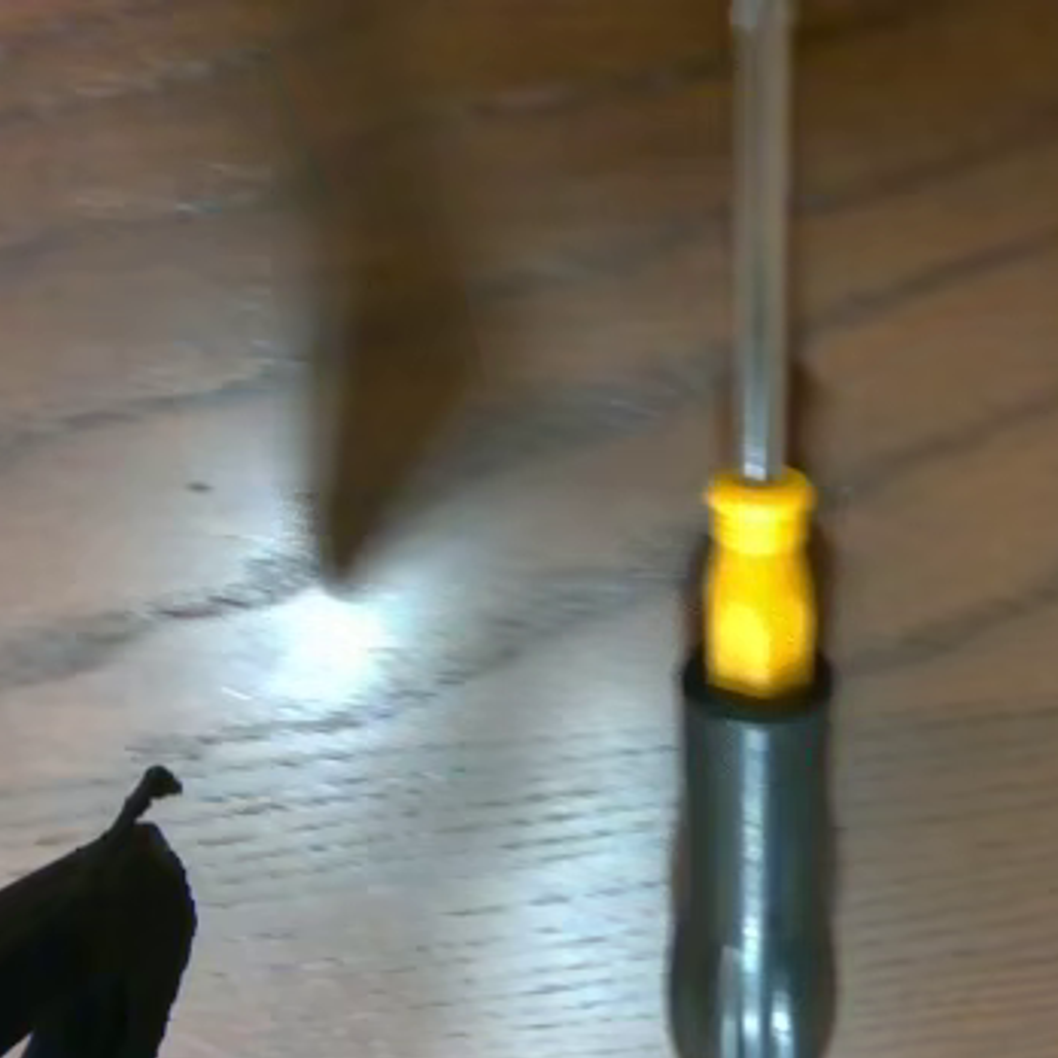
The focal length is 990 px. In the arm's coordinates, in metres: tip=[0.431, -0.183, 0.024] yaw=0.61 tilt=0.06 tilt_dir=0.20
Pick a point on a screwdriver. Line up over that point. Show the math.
Screwdriver: pixel (752, 652)
Where the gripper would land: (637, 702)
Error right in the picture: about 0.011 m
Error up in the picture: about 0.016 m
Picture right, in the arm's axes = (cos(yaw), sin(yaw)) = (cos(0.61), sin(0.61)) = (0.820, 0.573)
Picture up, in the arm's axes = (-sin(yaw), cos(yaw)) = (-0.573, 0.820)
Move = error right * picture right + error up * picture up = 0.011 * (0.820, 0.573) + 0.016 * (-0.573, 0.820) = (0.000, 0.019) m
New position = tip + move = (0.431, -0.183) + (0.000, 0.019) = (0.431, -0.164) m
Length of the move = sqrt(0.000^2 + 0.019^2) = 0.019 m
Lined up before moving (within 0.02 m)? 0.019 < 0.02, so yes
